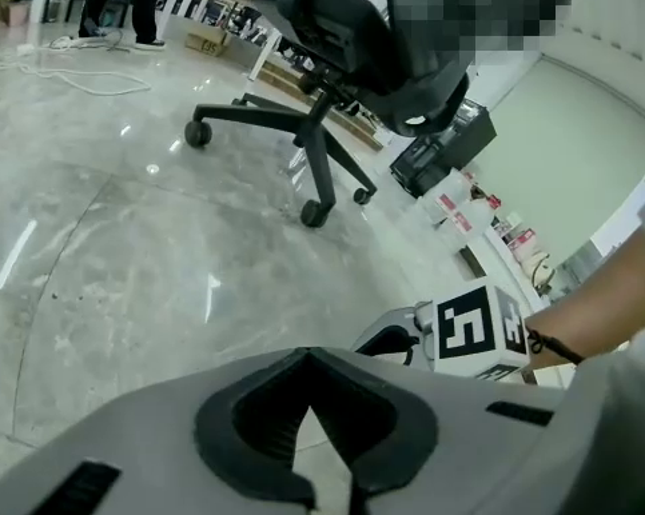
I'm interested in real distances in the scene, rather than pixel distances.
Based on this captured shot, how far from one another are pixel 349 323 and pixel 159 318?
12.69 inches

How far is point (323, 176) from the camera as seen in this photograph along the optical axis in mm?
471

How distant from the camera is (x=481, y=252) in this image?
5.465 ft

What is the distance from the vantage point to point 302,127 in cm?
54.8

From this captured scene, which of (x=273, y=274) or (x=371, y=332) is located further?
(x=273, y=274)

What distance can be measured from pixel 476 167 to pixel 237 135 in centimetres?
251.9

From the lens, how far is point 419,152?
181.1cm

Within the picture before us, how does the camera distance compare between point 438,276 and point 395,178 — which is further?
point 395,178

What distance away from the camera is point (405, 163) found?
1.92 m

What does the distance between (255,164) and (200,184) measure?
0.709ft

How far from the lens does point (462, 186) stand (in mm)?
1461

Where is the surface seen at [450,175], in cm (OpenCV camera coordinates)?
(111.1, -69.4, 152.0)

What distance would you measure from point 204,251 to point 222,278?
53 millimetres

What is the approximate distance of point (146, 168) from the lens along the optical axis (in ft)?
0.94

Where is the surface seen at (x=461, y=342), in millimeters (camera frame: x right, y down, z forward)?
(124, 76, 156)

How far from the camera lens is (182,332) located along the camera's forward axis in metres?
0.20

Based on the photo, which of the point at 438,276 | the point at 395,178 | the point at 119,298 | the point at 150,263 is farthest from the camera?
the point at 395,178
